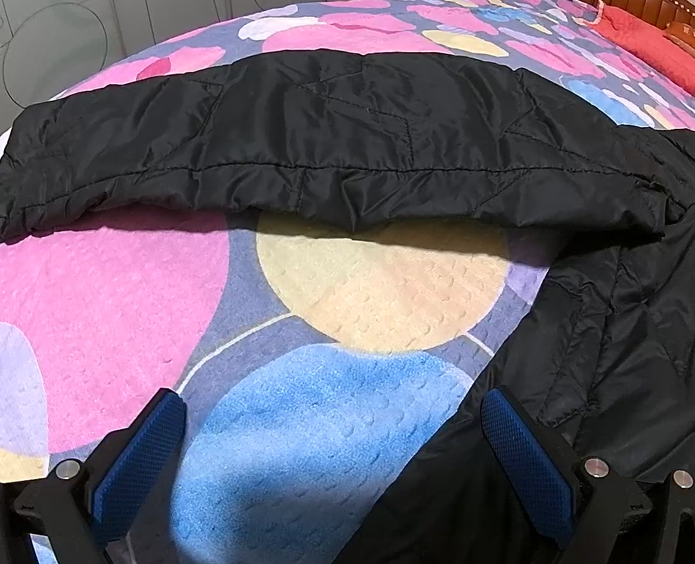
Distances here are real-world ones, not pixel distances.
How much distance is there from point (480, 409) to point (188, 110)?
190 mm

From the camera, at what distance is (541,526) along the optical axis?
61mm

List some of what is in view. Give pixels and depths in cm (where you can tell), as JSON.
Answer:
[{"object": "cover", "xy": [99, 312], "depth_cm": 11.6}, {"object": "patterned glass wardrobe", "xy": [41, 19]}]

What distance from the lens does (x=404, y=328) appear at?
0.401 ft

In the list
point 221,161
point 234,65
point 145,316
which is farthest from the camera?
point 234,65

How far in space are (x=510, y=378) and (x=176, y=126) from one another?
18.1 cm

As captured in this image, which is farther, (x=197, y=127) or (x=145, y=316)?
(x=197, y=127)

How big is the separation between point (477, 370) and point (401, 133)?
107mm

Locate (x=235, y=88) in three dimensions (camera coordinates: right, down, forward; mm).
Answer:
(-61, -108, 173)

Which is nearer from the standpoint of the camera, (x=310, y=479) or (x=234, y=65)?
(x=310, y=479)

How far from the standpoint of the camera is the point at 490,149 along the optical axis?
14.7 centimetres

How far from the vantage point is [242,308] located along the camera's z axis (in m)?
0.123

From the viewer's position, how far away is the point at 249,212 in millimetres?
147

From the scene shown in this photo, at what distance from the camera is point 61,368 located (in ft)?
0.330

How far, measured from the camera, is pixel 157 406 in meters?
0.087

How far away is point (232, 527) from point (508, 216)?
14.2cm

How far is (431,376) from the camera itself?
113mm

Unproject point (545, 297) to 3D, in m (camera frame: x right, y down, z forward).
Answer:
(0.074, 0.005, 0.121)
